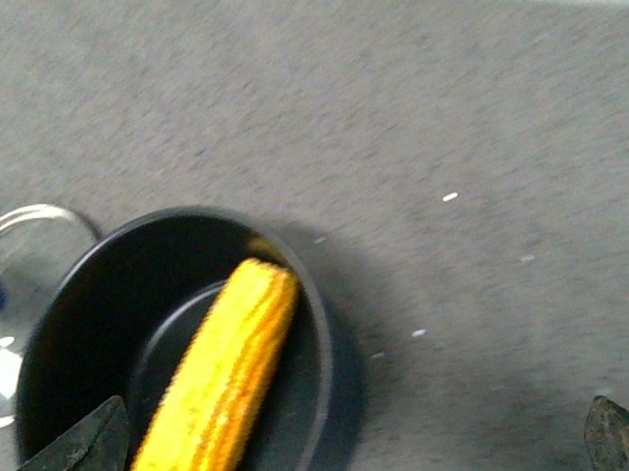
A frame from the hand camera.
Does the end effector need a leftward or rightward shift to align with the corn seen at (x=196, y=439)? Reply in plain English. To reach the corn seen at (x=196, y=439), the hand has to go left.
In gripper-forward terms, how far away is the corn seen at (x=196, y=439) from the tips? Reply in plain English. In the pointing direction, the distance still to close between the jaws and the corn seen at (x=196, y=439) is 0.13 m.
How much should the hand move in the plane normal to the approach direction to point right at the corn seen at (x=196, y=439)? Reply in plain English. The in-plane displacement from the gripper axis to the corn seen at (x=196, y=439) amounts to 0.06 m to the left and 0.14 m down.
